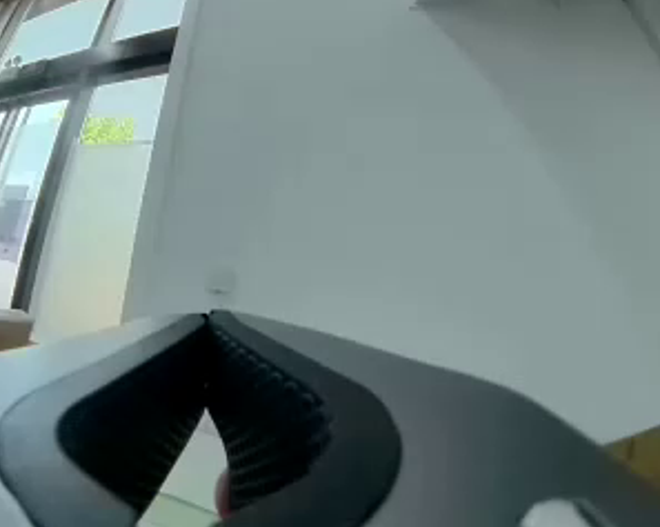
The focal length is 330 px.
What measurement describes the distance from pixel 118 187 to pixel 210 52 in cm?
93.0

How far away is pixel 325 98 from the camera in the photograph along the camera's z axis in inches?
47.35

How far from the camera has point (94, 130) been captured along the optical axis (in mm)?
1665

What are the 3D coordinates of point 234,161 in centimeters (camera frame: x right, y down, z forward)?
(-34.9, -37.6, 119.6)

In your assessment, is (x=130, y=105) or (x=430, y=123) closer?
(x=430, y=123)

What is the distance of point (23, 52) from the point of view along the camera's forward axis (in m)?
1.886

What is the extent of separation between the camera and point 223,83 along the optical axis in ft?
4.071

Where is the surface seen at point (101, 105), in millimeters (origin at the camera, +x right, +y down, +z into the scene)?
(-1489, -987, 1692)

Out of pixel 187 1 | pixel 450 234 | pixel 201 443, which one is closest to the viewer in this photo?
pixel 201 443

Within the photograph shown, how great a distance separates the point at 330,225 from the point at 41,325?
1.727 metres

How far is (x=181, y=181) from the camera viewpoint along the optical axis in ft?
3.941

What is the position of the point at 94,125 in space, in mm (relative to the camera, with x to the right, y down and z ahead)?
(-1500, -826, 1675)

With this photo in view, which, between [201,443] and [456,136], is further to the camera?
[456,136]

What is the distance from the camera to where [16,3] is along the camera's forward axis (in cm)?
209.5

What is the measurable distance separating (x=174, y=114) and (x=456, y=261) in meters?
1.223

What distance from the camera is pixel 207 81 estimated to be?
1.249 metres

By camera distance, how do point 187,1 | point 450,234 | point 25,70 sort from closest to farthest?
point 450,234, point 187,1, point 25,70

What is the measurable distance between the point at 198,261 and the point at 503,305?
0.997 meters

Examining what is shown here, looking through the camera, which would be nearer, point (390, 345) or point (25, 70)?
point (390, 345)

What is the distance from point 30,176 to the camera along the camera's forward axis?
162.8 centimetres

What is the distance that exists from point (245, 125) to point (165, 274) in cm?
65.8

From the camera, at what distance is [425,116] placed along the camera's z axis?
1172mm

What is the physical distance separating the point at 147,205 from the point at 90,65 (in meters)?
1.484
